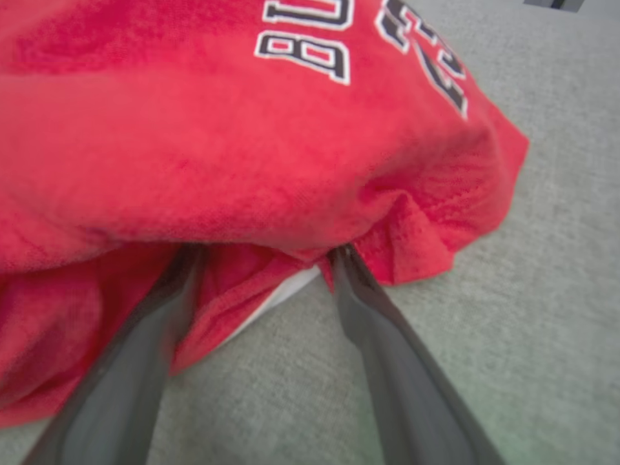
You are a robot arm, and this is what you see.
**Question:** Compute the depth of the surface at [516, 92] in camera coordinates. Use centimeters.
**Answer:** 14.9cm.

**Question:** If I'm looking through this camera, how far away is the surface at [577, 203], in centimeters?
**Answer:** 11.4cm.

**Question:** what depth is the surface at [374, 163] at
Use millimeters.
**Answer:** 73mm.

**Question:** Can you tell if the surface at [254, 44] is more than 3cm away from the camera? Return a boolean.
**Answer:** True

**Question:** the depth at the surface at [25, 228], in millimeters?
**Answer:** 57mm.

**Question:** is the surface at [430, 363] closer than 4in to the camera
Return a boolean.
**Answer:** True

